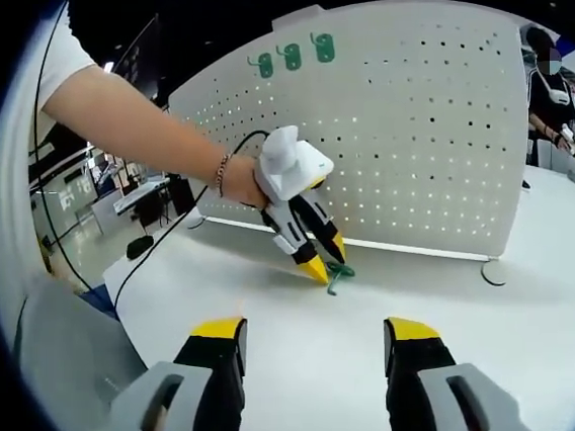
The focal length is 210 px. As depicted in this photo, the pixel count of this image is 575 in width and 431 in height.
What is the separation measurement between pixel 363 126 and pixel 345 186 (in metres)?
0.096

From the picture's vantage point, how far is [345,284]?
0.277 m

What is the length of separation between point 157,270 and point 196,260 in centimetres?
10.7

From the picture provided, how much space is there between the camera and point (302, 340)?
0.214 metres

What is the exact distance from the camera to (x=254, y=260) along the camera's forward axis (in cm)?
37.5

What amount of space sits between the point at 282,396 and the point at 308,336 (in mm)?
79

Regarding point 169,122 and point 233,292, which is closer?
point 169,122

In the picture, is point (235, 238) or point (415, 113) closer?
point (415, 113)

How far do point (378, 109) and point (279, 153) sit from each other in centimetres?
14.3

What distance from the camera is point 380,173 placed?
0.274 meters

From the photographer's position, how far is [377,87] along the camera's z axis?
0.219 metres

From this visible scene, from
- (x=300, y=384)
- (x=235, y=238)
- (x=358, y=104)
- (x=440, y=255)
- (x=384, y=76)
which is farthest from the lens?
(x=235, y=238)

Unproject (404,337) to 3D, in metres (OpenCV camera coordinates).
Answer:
(0.049, 0.053, 0.071)

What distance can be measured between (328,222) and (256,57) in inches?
11.64

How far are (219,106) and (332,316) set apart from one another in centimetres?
41.4

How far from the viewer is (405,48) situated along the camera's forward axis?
17.0cm

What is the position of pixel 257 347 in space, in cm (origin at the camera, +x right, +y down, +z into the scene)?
(-3.9, 15.3, 21.5)

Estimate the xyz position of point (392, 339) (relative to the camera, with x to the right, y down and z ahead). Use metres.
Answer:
(0.044, 0.054, 0.074)

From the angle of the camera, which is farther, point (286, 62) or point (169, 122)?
point (286, 62)

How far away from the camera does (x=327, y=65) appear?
236mm

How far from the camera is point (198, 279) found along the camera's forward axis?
352 mm

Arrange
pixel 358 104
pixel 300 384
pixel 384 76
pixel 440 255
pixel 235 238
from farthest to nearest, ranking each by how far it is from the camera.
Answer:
pixel 235 238
pixel 440 255
pixel 358 104
pixel 384 76
pixel 300 384

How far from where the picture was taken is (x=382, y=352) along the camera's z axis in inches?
6.82
